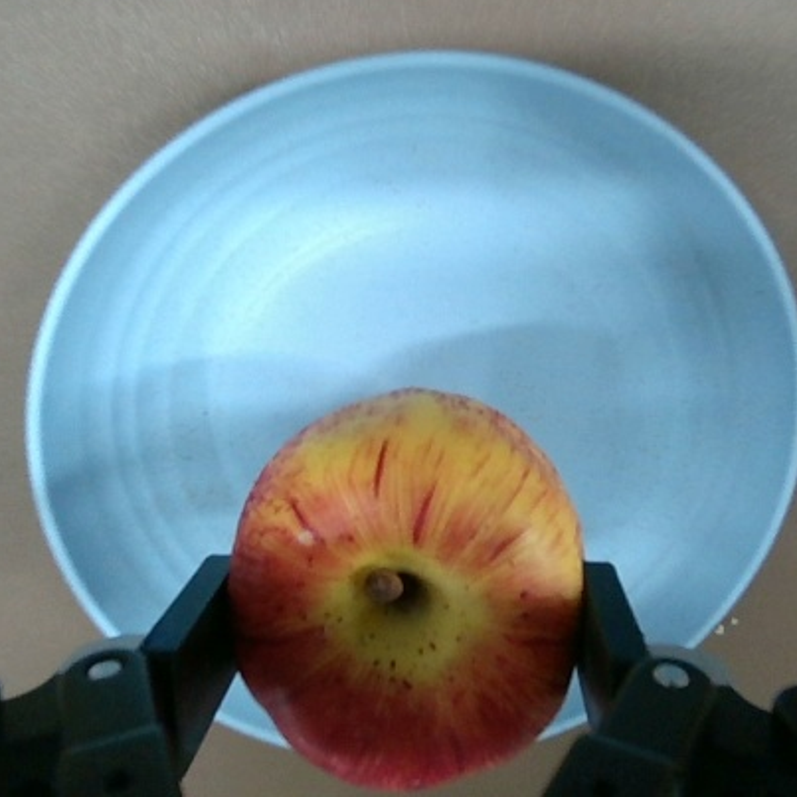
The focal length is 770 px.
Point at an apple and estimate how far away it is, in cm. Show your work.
Pixel: (404, 588)
Endpoints: (230, 589), (580, 589)
Size in pixels = 580 - 230 = 350 px
Actual size ≈ 6.3 cm
Depth = focal length · actual size / size in pixels = 770 · 6.3 / 350 = 13.9 cm
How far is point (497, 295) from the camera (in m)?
0.207
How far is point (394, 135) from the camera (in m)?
0.187
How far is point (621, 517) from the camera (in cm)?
22.8
